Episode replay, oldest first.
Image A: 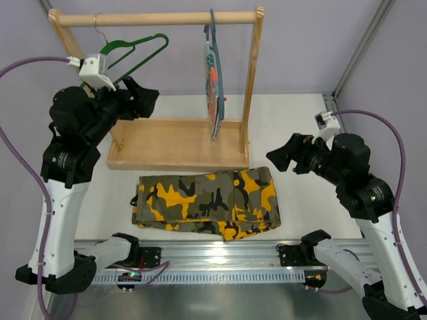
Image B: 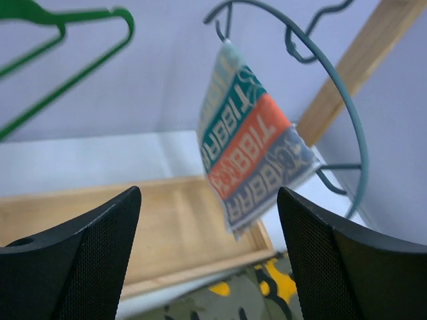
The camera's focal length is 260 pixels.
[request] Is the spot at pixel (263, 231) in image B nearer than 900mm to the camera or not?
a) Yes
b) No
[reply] a
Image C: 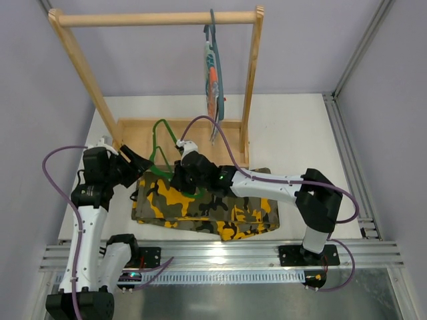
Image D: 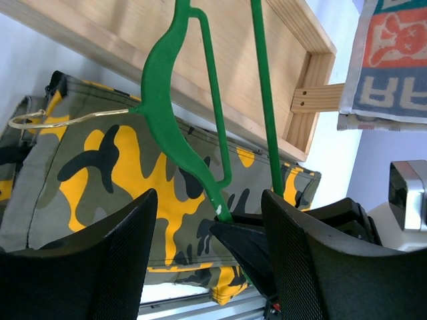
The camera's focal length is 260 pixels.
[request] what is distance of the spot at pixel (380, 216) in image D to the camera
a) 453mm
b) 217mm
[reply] b
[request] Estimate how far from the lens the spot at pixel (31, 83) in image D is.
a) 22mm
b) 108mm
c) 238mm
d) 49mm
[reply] c
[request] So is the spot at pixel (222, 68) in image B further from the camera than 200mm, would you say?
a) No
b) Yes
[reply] b
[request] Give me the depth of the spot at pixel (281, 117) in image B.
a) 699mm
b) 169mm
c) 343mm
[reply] c
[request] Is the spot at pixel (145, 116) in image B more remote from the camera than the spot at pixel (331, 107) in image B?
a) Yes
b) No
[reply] a
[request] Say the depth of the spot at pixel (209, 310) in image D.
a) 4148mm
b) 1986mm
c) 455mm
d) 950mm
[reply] c
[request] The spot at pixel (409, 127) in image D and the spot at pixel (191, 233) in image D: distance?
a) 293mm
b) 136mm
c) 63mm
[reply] a
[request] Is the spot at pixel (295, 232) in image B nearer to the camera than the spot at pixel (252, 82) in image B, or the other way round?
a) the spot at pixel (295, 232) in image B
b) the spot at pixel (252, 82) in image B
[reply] a
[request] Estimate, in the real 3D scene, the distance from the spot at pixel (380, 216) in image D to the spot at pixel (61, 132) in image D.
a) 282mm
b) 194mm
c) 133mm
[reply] a
